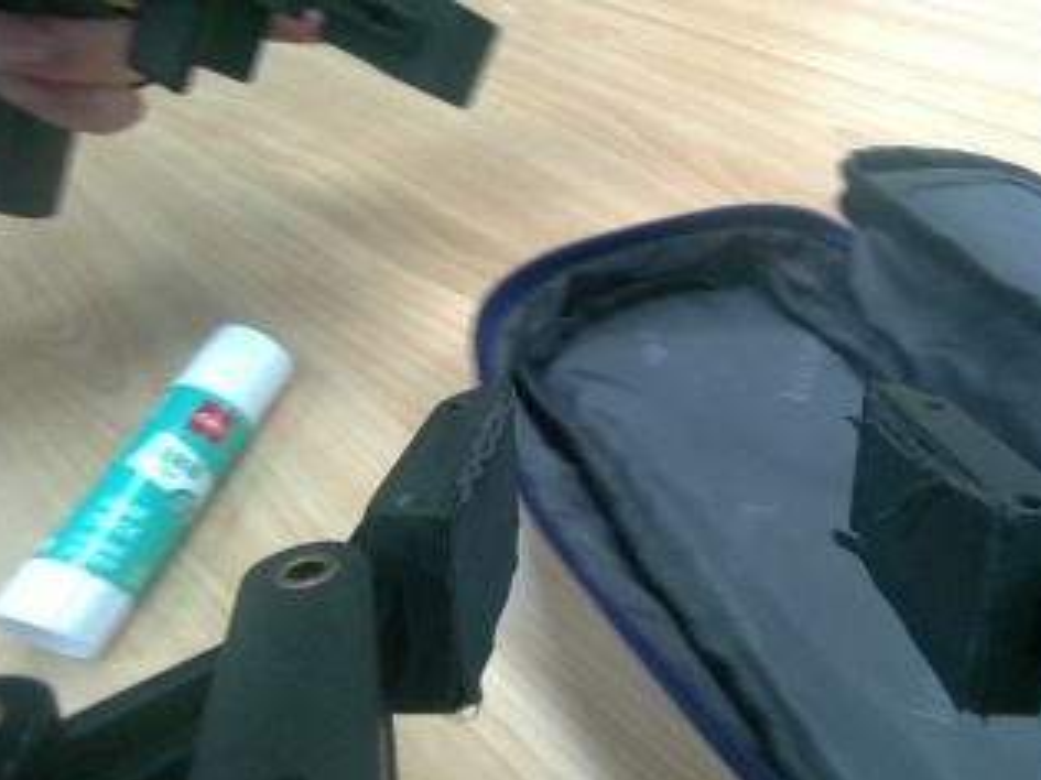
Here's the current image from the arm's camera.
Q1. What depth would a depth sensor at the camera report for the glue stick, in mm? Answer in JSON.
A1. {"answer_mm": 167}

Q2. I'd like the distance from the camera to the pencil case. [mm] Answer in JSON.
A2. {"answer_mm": 227}

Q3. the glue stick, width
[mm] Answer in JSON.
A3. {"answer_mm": 24}

